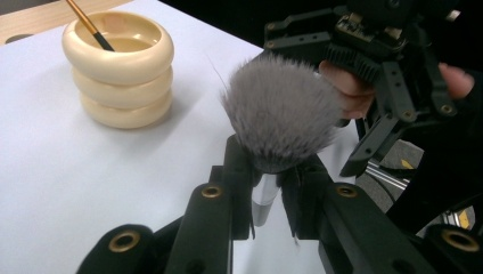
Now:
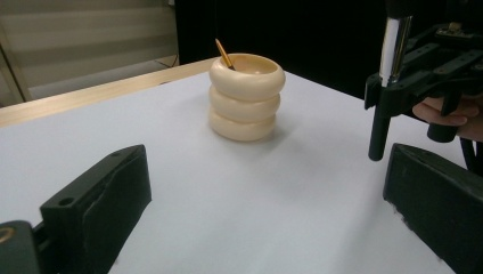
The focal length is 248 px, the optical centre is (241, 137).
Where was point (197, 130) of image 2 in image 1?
[70, 118]
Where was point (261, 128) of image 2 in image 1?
[153, 111]
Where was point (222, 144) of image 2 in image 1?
[106, 135]
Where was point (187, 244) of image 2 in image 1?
out of view
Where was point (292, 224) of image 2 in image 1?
hidden
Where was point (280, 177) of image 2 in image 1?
[179, 170]
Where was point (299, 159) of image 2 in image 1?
[200, 142]
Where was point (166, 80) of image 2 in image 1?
[17, 32]
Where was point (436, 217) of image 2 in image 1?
on the gripper
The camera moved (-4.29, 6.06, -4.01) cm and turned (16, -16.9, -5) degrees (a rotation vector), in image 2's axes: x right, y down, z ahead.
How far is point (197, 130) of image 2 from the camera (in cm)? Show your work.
In image 1: (70, 118)
Lens distortion: small
With the camera's turn undone = (70, 118) rotated by (-16, 16.9, 5) degrees = (160, 176)
Parallax in y = 176 - 130 = 46 px
Pixels from centre = 176 - 137 = 39 px
Depth = (focal length * move down - pixels from centre * move ahead) / parallax = (248 * 6.06 - 39 * (-4.01)) / 46 = (1502.88 - (-156.39)) / 46 = 1659.27 / 46 = 36.1 cm
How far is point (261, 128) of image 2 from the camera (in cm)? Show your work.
In image 1: (153, 111)
Lens distortion: small
With the camera's turn undone = (153, 111) rotated by (-16, 16.9, 5) degrees = (229, 177)
Parallax in y = 177 - 128 = 49 px
Pixels from centre = 177 - 137 = 40 px
Depth = (focal length * move down - pixels from centre * move ahead) / parallax = (248 * 6.06 - 40 * (-4.01)) / 49 = (1502.88 - (-160.4)) / 49 = 1663.28 / 49 = 33.9 cm
